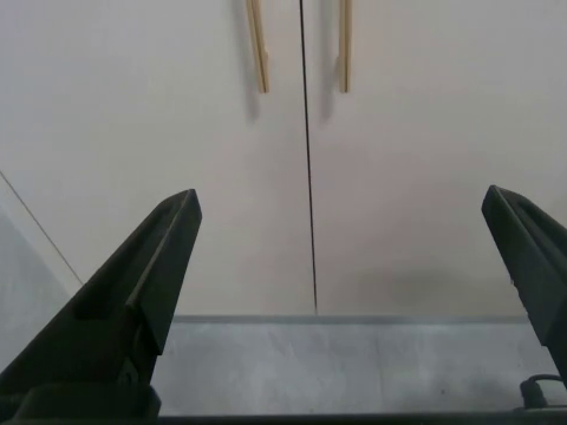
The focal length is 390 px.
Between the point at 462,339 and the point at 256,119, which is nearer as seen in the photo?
the point at 256,119

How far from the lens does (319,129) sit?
1.385 ft

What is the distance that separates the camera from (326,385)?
29.20 inches

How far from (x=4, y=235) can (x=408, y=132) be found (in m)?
0.560

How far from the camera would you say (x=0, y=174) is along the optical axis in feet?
1.638

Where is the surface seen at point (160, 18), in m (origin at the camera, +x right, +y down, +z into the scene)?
(-0.110, -0.174, 0.352)

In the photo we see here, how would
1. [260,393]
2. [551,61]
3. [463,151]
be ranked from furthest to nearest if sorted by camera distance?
[260,393], [463,151], [551,61]

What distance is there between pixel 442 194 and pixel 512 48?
18.8 cm

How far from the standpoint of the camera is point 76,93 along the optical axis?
412 millimetres

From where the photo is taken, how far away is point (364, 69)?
0.370 meters

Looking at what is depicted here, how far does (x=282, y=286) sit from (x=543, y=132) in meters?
0.433

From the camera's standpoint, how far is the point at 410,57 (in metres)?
0.359

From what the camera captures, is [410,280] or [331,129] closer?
[331,129]

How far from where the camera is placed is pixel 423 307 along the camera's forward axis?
0.676 m

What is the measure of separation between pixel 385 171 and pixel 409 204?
0.223 ft

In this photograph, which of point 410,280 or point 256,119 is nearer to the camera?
point 256,119

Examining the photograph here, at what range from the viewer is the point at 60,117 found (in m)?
0.433

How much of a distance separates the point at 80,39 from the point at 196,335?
64.2cm

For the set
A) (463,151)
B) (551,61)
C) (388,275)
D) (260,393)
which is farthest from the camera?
(260,393)

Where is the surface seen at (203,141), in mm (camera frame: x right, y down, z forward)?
(-91, -81, 444)

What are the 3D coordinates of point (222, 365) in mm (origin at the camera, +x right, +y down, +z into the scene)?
(-126, 315, 794)

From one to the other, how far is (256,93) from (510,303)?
58.2 centimetres

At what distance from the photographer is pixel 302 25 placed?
347 mm
